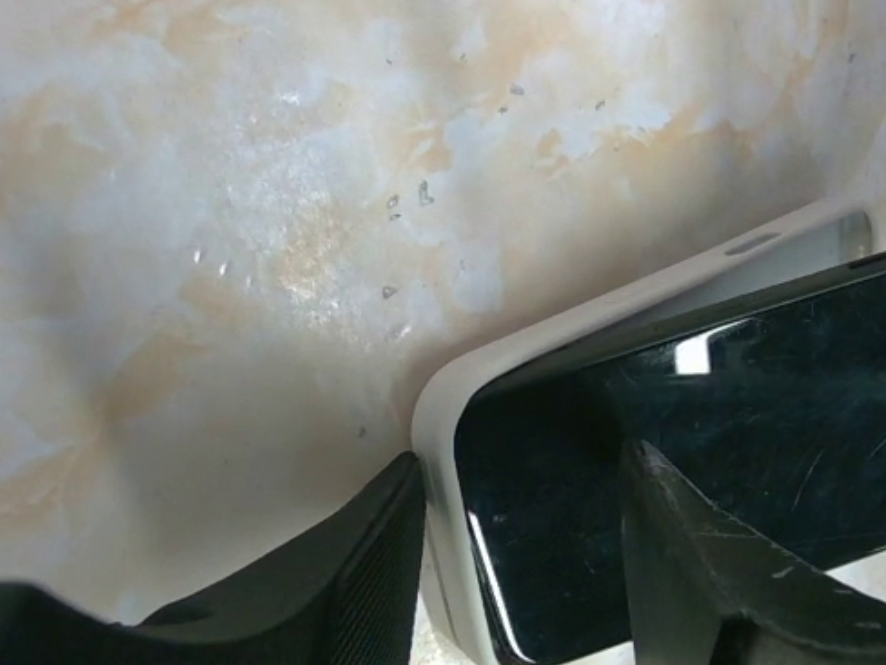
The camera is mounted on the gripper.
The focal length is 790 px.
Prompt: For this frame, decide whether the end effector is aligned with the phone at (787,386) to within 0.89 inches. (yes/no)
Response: No

